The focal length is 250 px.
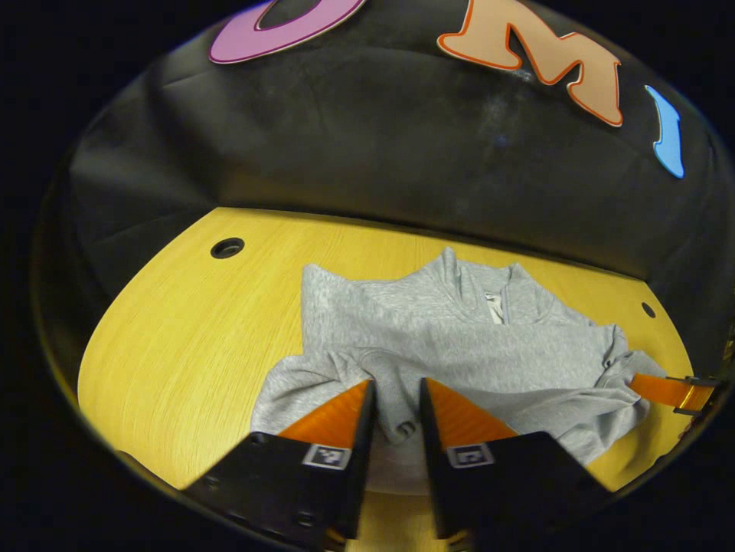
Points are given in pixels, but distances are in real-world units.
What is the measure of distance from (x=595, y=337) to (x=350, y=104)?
45.1 cm

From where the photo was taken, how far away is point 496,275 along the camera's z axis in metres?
0.27

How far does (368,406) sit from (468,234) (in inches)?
12.94

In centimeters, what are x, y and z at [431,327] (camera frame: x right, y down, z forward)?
(5.5, 5.1, 20.4)

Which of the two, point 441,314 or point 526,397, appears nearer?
point 526,397

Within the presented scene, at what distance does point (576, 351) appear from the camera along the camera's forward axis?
177 mm

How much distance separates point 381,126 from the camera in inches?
10.34

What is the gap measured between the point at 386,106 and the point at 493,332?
0.32m

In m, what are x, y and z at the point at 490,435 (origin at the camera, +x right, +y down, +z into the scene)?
(0.046, 0.071, 0.067)

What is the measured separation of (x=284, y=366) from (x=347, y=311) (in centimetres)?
7.1

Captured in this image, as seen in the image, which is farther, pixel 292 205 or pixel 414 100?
pixel 292 205

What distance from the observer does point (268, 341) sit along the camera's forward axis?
200mm

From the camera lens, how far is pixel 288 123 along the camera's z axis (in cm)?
27.4

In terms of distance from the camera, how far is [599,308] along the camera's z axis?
0.24m

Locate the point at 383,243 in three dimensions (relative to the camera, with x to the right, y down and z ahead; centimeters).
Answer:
(2.1, -5.1, 33.6)

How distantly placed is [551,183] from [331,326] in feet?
1.18

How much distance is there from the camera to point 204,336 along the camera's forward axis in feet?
0.64

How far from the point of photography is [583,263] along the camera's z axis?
33.1 cm

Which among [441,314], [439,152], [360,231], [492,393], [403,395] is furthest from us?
[360,231]

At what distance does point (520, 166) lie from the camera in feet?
0.84

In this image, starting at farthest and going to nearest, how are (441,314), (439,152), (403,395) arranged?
(439,152) → (441,314) → (403,395)

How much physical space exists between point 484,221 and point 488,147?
0.416 ft

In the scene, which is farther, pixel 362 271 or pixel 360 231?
pixel 360 231
